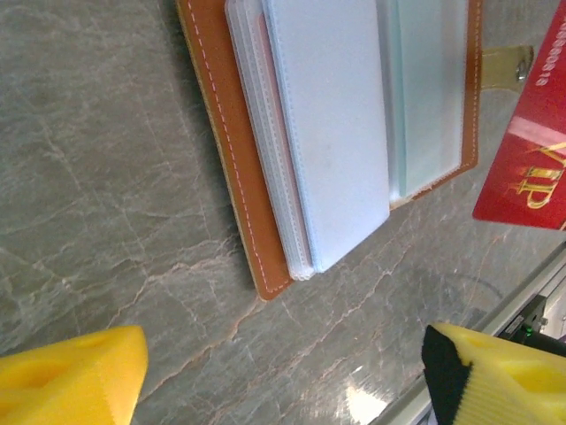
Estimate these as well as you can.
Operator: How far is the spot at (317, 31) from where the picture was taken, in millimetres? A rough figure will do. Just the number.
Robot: 106
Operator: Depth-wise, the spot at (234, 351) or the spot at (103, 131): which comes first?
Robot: spot at (103, 131)
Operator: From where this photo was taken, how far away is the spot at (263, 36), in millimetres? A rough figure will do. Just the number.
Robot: 96
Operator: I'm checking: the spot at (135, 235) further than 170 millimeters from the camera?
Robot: no
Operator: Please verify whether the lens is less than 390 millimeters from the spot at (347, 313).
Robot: yes
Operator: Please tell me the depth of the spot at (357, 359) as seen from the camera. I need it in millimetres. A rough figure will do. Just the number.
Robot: 197
